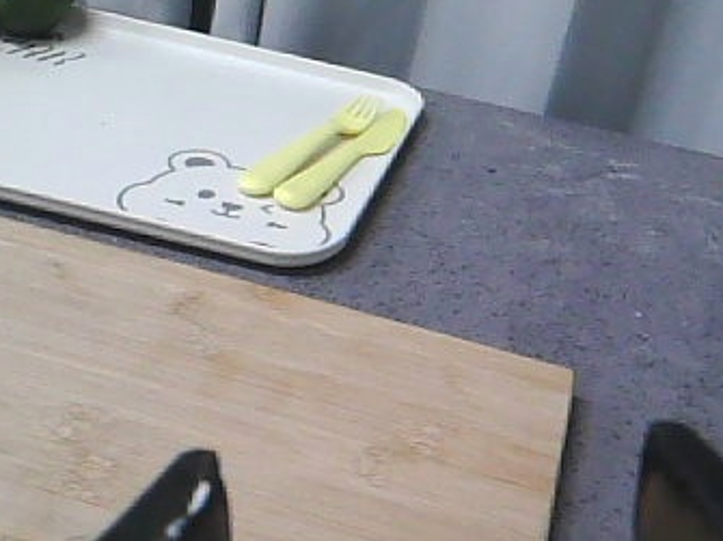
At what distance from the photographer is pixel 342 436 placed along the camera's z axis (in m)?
0.41

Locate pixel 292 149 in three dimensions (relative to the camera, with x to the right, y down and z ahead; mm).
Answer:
(-41, -72, 633)

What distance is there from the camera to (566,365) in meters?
0.50

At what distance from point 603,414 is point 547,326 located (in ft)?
0.23

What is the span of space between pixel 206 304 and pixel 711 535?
1.309 feet

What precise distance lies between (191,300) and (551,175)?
29.9 cm

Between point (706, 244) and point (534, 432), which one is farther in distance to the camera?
point (706, 244)

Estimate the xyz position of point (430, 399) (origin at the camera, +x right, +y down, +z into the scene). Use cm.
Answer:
(2.9, 5.3, 43.8)

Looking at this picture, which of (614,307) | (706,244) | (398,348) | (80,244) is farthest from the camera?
(706,244)

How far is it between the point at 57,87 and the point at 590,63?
1.229ft

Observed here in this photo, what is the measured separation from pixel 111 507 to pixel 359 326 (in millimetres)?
146

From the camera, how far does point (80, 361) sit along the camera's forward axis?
0.43 metres

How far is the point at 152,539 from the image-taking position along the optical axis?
9.3 cm

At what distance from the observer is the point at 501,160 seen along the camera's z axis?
27.36 inches

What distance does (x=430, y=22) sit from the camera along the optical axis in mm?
818

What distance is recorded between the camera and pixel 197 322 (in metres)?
0.46

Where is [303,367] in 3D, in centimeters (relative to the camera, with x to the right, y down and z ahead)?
(-2.4, 4.0, 44.6)

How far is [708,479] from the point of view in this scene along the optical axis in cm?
9.8

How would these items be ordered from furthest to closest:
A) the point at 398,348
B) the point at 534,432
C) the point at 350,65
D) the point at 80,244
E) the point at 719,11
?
the point at 350,65
the point at 719,11
the point at 80,244
the point at 398,348
the point at 534,432

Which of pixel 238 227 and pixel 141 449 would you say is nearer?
pixel 141 449

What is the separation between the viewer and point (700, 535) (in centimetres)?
9.0

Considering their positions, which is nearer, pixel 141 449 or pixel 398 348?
pixel 141 449

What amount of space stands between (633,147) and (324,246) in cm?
30.3
